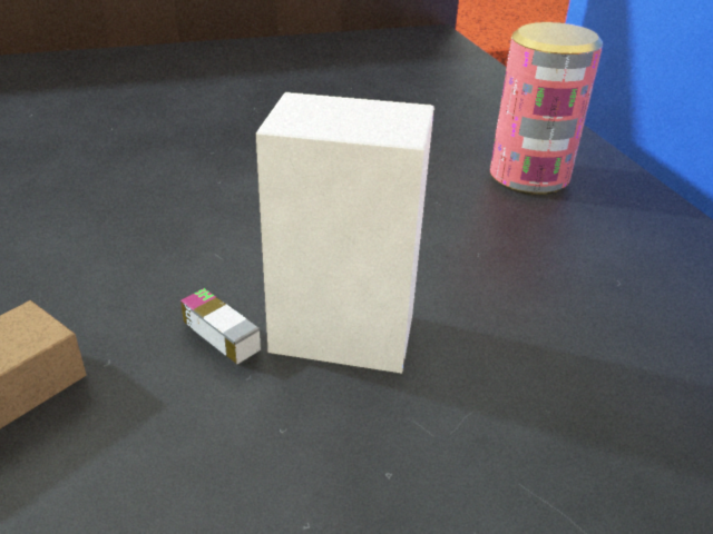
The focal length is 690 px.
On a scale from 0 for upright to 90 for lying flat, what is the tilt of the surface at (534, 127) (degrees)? 0
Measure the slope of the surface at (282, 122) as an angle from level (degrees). 0
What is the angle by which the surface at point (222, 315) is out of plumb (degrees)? 90
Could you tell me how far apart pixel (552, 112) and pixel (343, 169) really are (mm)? 261
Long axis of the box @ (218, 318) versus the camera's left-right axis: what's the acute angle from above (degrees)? 43
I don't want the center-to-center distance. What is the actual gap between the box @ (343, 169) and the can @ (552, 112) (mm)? 188
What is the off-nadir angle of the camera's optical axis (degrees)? 55
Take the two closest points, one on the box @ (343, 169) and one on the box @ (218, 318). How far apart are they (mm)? 5
